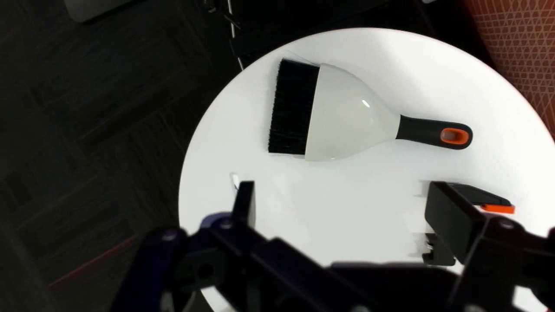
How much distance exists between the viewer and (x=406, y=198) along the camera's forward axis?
1.611ft

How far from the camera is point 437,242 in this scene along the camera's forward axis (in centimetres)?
48.5

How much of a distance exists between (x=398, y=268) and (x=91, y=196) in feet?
5.282

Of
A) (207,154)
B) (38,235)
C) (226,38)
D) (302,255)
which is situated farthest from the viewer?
(38,235)

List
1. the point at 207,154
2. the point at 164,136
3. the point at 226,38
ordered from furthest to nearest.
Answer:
the point at 164,136 > the point at 226,38 > the point at 207,154

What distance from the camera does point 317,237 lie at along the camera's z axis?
0.530m

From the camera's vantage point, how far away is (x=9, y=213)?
1.532 meters

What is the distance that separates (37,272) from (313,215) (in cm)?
167.7

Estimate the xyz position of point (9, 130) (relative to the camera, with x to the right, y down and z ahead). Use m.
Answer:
(-1.244, -0.122, 1.466)

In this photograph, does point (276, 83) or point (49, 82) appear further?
point (49, 82)

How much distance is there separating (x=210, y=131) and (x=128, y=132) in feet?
3.199

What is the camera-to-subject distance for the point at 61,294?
60.83 inches

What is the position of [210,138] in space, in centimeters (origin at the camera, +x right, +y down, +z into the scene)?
(-11.6, -3.3, 53.7)

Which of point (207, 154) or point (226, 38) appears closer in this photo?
point (207, 154)

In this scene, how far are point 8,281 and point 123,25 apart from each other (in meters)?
1.403

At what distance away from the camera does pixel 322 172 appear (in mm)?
512

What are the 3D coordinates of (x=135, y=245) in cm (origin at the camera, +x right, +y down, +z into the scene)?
(-64.6, 39.9, 143.1)

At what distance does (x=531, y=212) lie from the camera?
17.96 inches

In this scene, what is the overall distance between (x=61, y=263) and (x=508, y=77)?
74.48 inches

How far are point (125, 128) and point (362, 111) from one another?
118.5cm

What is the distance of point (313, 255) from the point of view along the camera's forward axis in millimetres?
537

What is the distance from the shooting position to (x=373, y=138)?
0.466 meters

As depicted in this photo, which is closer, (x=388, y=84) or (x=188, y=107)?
(x=388, y=84)
